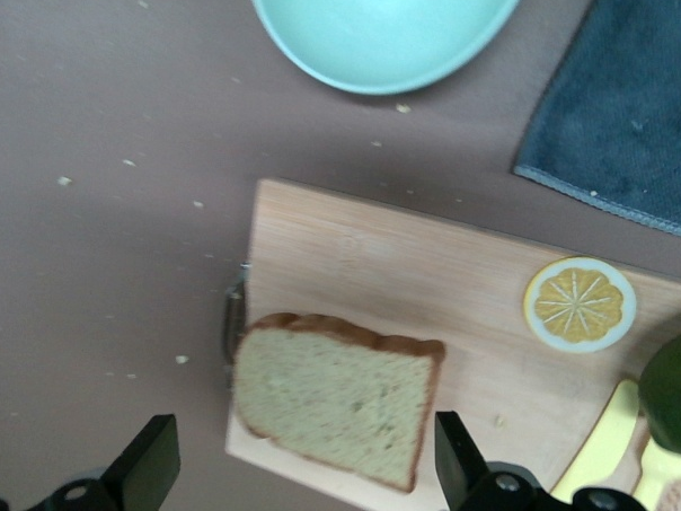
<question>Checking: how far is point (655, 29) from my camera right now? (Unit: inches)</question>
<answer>8.3in</answer>
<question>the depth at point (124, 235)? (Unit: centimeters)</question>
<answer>34.4cm</answer>
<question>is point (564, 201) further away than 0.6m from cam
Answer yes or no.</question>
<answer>no</answer>
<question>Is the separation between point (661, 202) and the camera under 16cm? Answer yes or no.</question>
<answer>no</answer>
